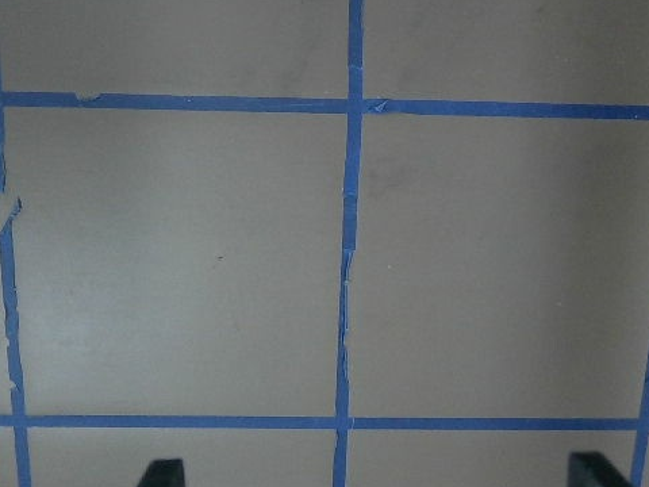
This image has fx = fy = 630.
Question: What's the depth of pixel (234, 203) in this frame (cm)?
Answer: 44.6 cm

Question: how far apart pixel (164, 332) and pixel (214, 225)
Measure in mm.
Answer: 89 mm

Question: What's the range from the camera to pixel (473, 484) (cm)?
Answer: 50.1 cm

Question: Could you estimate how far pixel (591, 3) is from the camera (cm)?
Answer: 42.4 cm

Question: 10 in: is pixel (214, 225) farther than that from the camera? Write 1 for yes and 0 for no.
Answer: 1

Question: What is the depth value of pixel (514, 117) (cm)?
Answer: 43.9 cm

